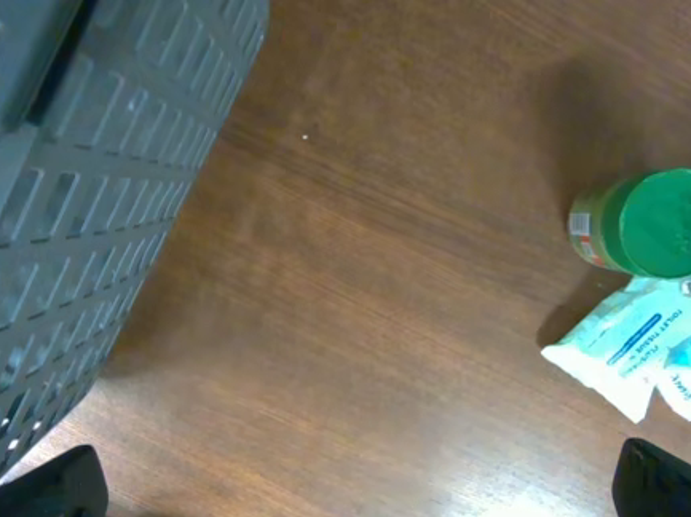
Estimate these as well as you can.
> Robot, how far are your fingertips from the grey basket @ <13, 240>? A rough figure will do.
14 cm
